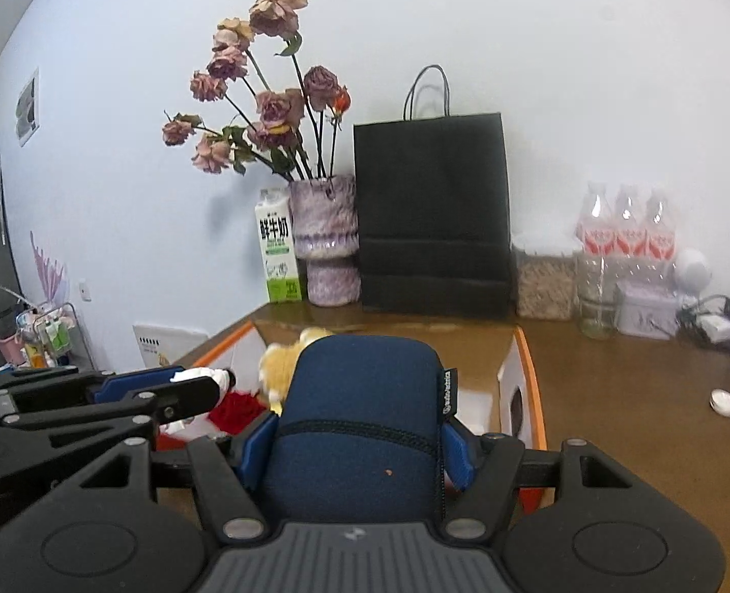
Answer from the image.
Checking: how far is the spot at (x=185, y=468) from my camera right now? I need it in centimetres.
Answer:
7.9 cm from the camera.
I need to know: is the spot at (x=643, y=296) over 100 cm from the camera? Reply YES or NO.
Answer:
NO
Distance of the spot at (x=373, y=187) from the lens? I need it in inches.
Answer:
It's 24.4 in away.
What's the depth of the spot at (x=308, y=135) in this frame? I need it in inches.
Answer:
Maybe 25.9 in.
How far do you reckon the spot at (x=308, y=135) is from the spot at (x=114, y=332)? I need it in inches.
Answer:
48.4 in or so.
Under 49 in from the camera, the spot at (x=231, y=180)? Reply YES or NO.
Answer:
YES
